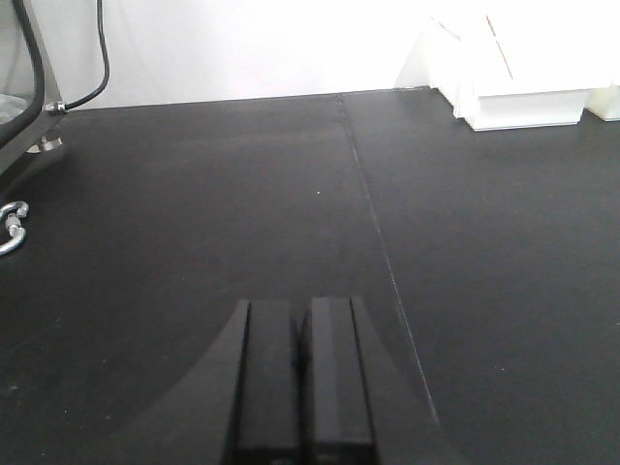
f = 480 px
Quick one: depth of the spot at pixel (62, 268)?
Roughly 0.411 meters.
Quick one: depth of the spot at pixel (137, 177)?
Roughly 0.558 meters.
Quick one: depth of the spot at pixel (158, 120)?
Roughly 0.716 meters.
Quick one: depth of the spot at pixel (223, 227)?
Roughly 0.453 meters.
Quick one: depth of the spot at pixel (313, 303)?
Roughly 0.106 meters.
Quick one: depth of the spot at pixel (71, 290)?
Roughly 0.385 meters.
